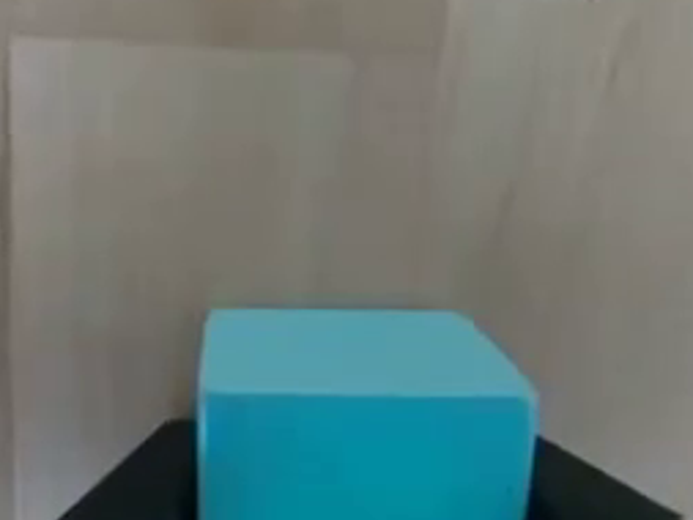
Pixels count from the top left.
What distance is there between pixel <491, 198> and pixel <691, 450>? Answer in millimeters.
roughly 41 millimeters
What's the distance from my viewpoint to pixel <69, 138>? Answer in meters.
roughly 0.097 meters
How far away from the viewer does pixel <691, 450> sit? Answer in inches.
roughly 4.4 inches
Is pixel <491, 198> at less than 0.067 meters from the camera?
no
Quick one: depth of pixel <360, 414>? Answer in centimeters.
roughly 7.7 centimeters
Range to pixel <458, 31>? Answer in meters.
roughly 0.099 meters
